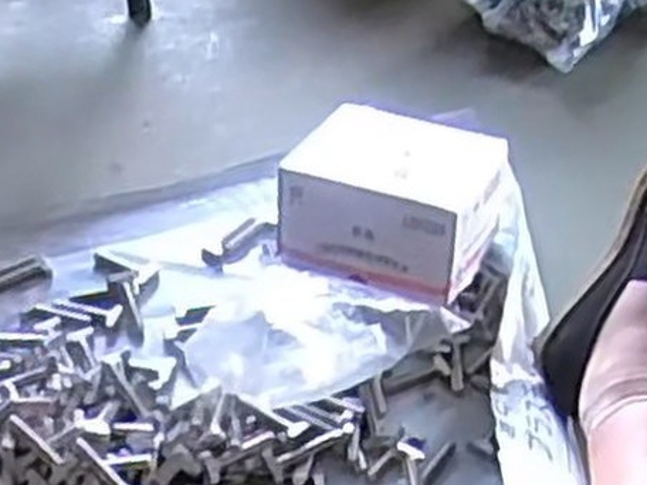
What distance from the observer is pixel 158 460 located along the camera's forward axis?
0.746m

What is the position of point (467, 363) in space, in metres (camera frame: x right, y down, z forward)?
(0.111, 0.094, 0.850)

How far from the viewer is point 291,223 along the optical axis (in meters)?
0.866

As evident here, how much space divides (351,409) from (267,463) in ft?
0.235

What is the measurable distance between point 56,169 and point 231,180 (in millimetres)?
157

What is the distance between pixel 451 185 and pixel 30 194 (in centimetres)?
37.4

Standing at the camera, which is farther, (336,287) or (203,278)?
(203,278)

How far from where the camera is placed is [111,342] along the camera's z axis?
0.859 m

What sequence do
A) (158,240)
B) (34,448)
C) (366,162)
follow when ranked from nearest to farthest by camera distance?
(34,448)
(366,162)
(158,240)

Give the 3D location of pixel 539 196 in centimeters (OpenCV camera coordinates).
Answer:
(20.3, -4.3, 103.3)

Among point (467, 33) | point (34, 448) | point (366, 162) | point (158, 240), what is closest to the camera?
point (34, 448)

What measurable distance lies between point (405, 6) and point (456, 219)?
47.0 cm

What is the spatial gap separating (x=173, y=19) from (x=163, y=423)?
54.2 centimetres

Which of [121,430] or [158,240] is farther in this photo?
[158,240]

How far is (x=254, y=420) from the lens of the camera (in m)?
0.778

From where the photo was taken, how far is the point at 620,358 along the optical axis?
0.730 metres

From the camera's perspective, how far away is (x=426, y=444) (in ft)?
2.608

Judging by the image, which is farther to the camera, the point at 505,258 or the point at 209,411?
the point at 505,258

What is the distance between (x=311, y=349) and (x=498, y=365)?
0.199 metres

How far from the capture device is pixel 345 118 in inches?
35.85

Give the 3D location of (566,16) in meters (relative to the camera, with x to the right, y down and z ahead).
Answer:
(0.243, -0.226, 1.107)

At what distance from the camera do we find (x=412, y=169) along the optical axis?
2.821 feet

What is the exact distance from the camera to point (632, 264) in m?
0.759
